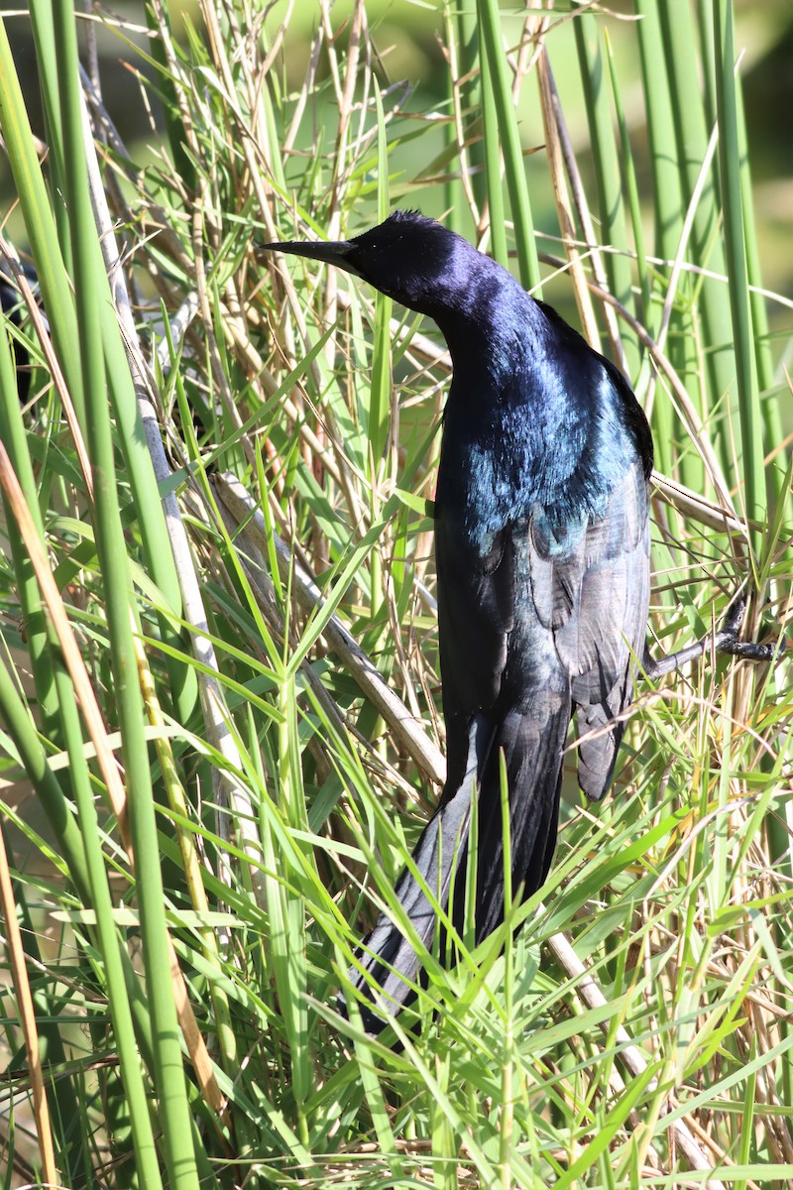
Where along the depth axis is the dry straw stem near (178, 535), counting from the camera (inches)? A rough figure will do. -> About 27 in.
